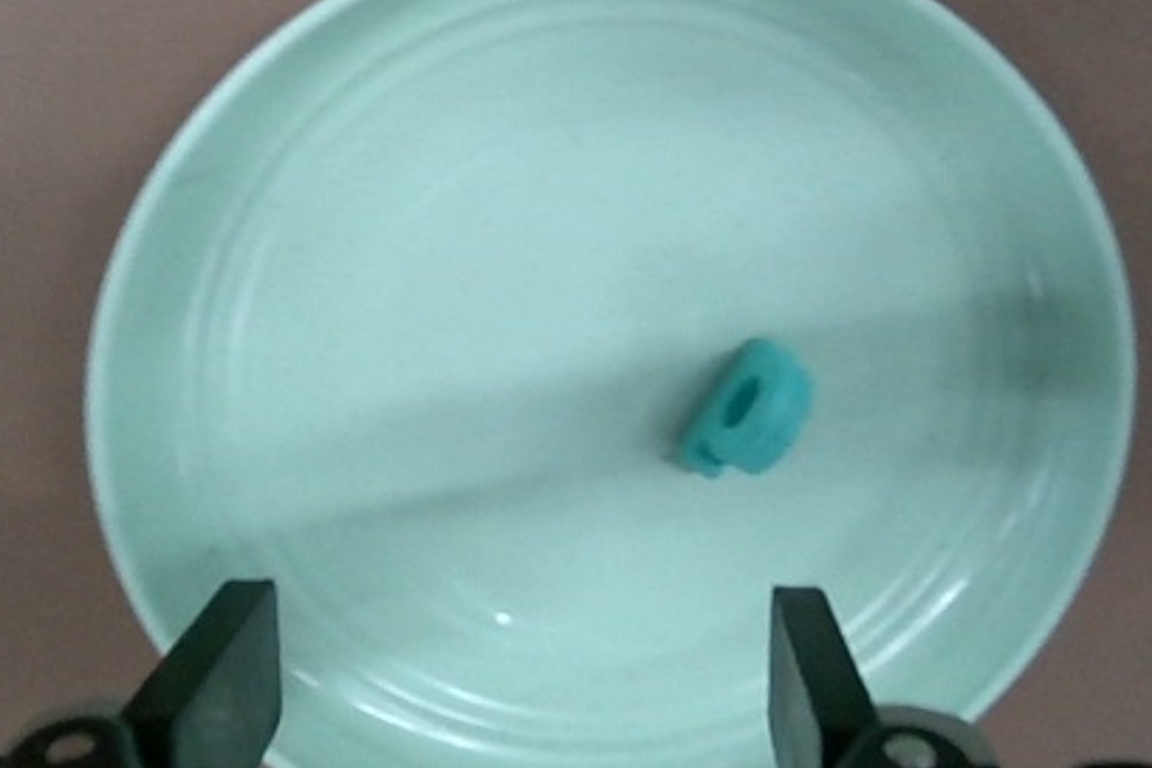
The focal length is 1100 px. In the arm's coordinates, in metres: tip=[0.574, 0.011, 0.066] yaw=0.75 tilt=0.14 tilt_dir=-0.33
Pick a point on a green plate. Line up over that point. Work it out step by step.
Green plate: pixel (399, 258)
Spot straight below the gripper: (526, 440)
Offset right in the image: about -0.024 m
Offset up in the image: about 0.040 m
Image right, in the arm's axes = (cos(yaw), sin(yaw)) = (cos(0.75), sin(0.75)) = (0.732, 0.682)
Image up, in the arm's axes = (-sin(yaw), cos(yaw)) = (-0.682, 0.732)
Move = offset right * image right + offset up * image up = -0.024 * (0.732, 0.682) + 0.040 * (-0.682, 0.732) = (-0.045, 0.013) m
New position = tip + move = (0.574, 0.011) + (-0.045, 0.013) = (0.529, 0.024) m
Length of the move = sqrt((-0.045)^2 + 0.013^2) = 0.047 m
Lined up already (within 0.02 m)? 0.047 >= 0.02, so no
